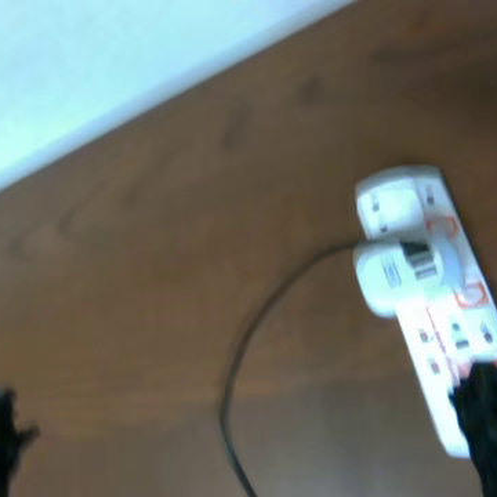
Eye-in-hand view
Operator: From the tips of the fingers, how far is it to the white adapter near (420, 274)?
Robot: roughly 9.8 inches
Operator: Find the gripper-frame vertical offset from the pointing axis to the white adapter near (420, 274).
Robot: 2.8 inches down
